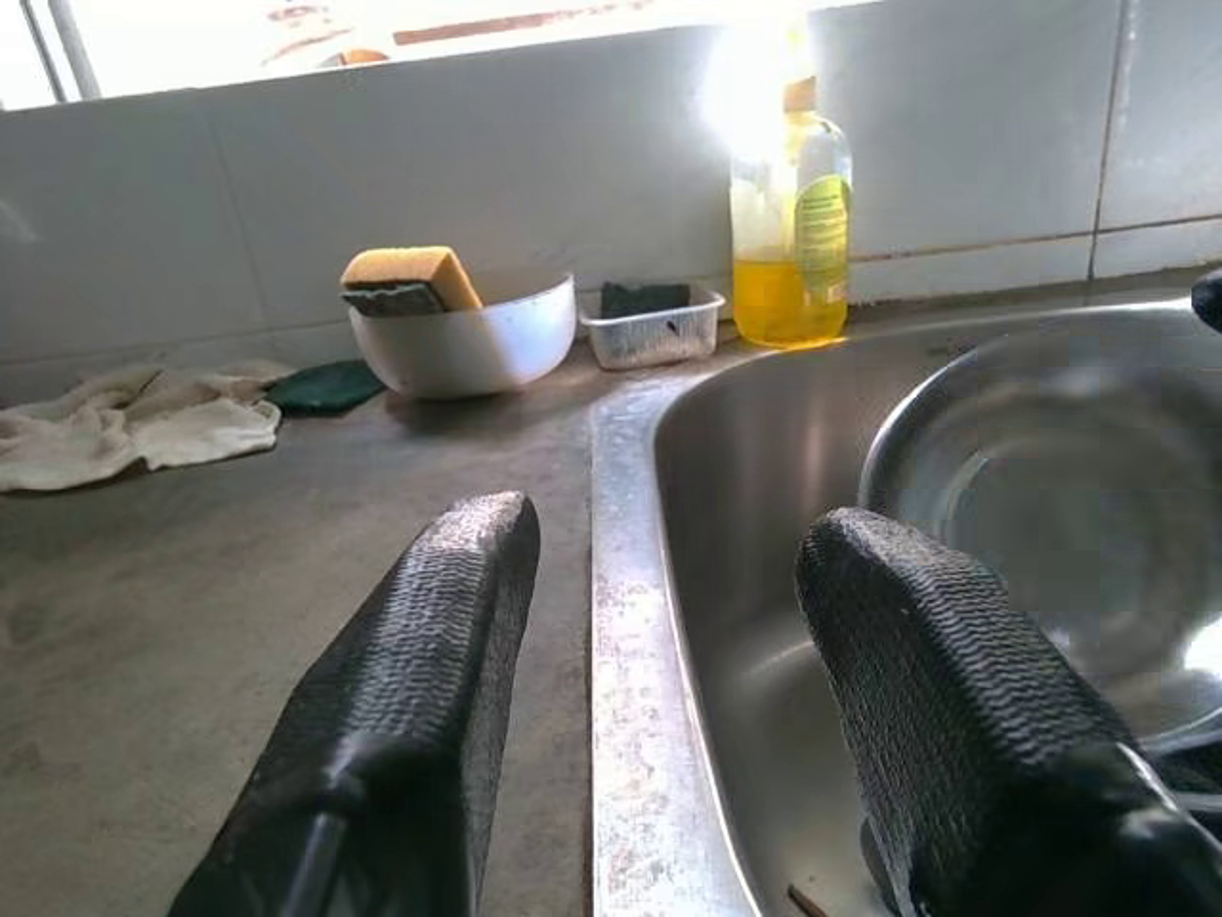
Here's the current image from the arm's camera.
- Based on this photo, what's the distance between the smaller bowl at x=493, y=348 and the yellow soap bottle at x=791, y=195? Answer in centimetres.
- 20.0 centimetres
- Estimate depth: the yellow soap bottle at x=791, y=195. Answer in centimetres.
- 46.5 centimetres
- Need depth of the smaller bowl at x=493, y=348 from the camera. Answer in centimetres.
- 44.5 centimetres
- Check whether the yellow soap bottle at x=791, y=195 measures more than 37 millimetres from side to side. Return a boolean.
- True
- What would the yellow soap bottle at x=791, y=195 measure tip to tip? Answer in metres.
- 0.156 metres
